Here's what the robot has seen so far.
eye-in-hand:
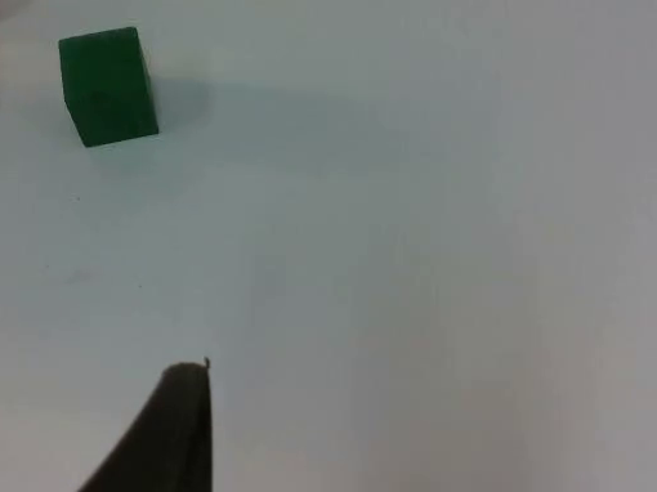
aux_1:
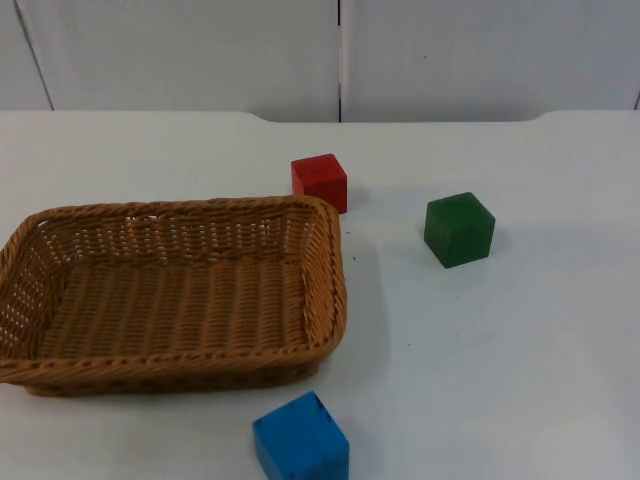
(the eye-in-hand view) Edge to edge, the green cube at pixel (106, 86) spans 5.0 cm.
